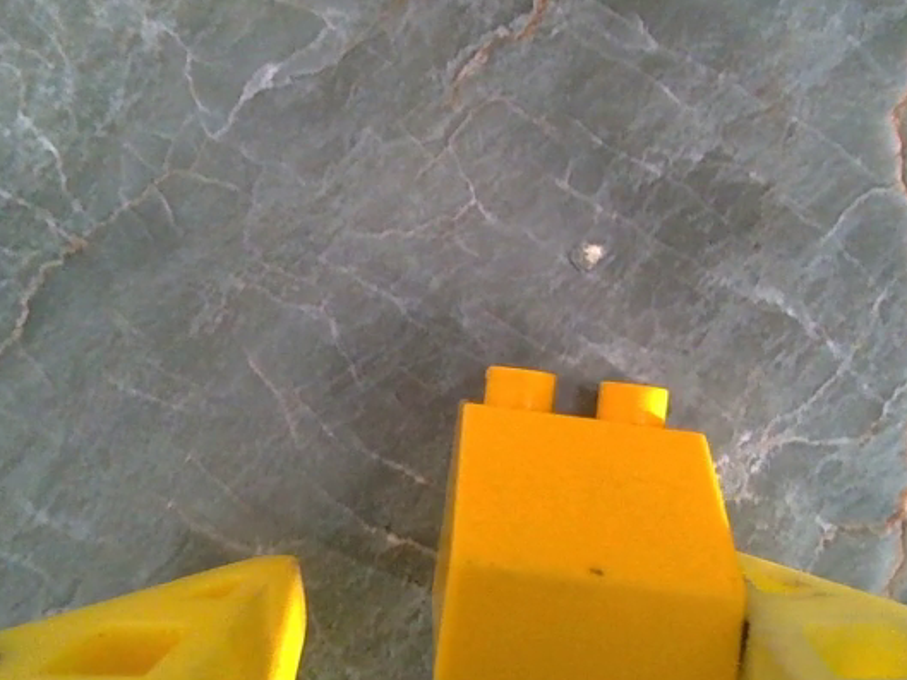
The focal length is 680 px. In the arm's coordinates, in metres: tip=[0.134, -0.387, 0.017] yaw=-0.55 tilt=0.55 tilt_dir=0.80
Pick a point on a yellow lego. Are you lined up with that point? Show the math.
Yellow lego: at (587, 566)
Going straight down, the gripper lands at: (486, 586)
Error right in the image ≈ 0.008 m
Error up in the image ≈ 0.007 m
Image right, in the arm's axes = (cos(yaw), sin(yaw)) = (cos(-0.55), sin(-0.55)) = (0.853, -0.523)
Image up, in the arm's axes = (-sin(yaw), cos(yaw)) = (0.523, 0.853)
Move = error right * image right + error up * image up = 0.008 * (0.853, -0.523) + 0.007 * (0.523, 0.853) = (0.010, 0.002) m
New position = tip + move = (0.134, -0.387) + (0.010, 0.002) = (0.144, -0.385) m
Distance to move = sqrt(0.010^2 + 0.002^2) = 0.010 m
Lined up (within 0.02 m)? 0.010 < 0.02, so yes
